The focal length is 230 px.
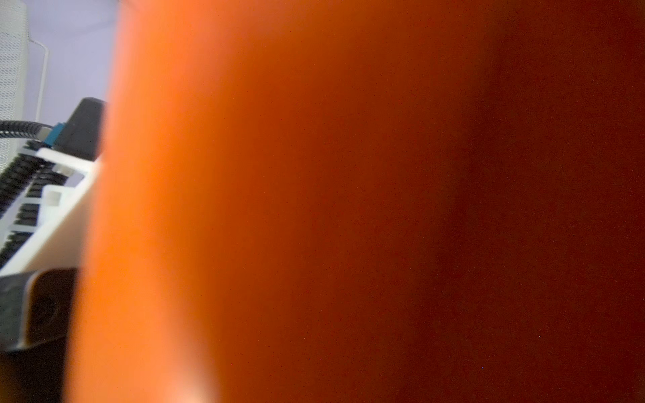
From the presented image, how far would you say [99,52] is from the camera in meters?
0.430

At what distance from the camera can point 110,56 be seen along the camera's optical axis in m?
0.440

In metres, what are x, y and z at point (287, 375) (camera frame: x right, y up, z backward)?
(-0.008, -0.043, -0.058)

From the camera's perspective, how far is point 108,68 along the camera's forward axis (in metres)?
0.439

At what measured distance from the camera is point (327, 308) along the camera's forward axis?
5.5cm

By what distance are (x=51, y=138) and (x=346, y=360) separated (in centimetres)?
14.9

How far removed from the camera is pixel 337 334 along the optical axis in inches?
2.17

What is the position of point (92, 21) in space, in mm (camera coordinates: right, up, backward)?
(-420, 301, -421)

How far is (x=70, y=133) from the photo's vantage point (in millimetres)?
104

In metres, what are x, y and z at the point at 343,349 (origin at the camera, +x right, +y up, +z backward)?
(0.006, -0.035, -0.054)

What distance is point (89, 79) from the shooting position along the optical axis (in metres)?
0.420

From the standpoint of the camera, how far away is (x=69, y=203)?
0.311ft

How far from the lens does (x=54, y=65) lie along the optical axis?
0.391 metres
